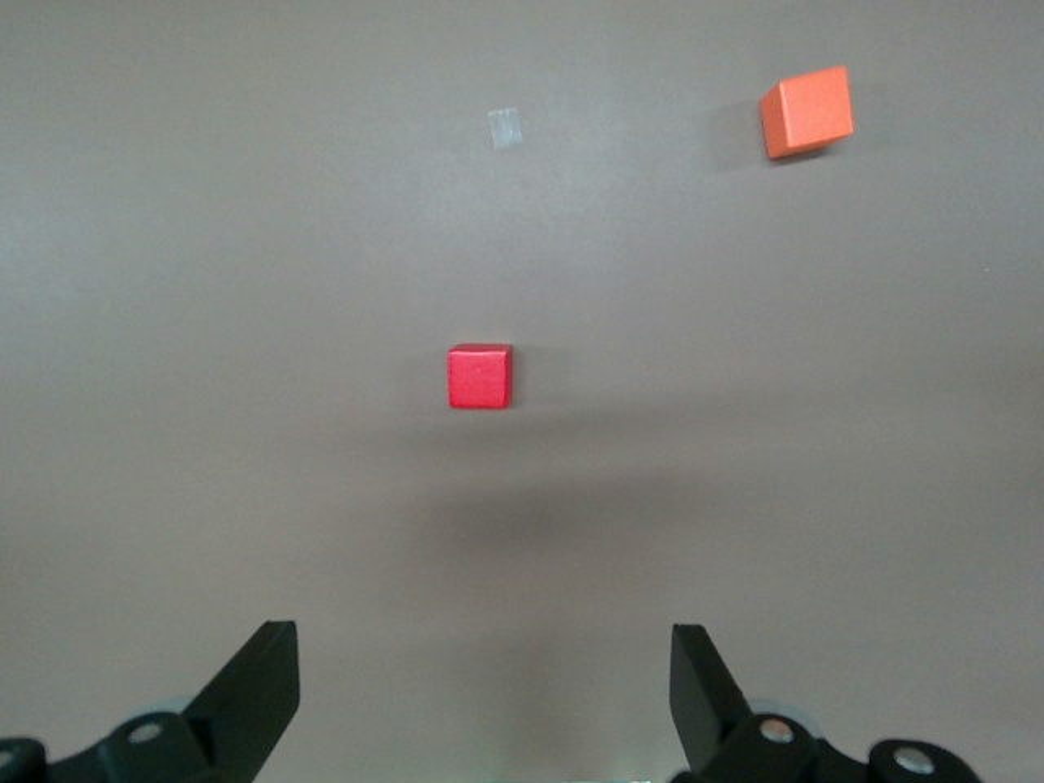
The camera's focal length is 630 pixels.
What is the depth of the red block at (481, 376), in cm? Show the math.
Physical size ≈ 5.2 cm
Endpoints: (447, 376), (511, 376)
Size in pixels = 511 − 447 = 64 px
Depth = focal length × physical size / size in pixels = 630 × 5.2 / 64 = 51.2 cm
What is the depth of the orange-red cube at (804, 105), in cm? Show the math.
Physical size ≈ 5.6 cm
Endpoints: (797, 75), (815, 150)
Size in pixels = √((815 − 797)² + (150 − 75)²) = 77 px
Depth = focal length × physical size / size in pixels = 630 × 5.6 / 77 = 45.8 cm
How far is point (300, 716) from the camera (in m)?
0.648
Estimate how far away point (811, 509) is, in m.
0.577
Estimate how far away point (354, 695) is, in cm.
64.0
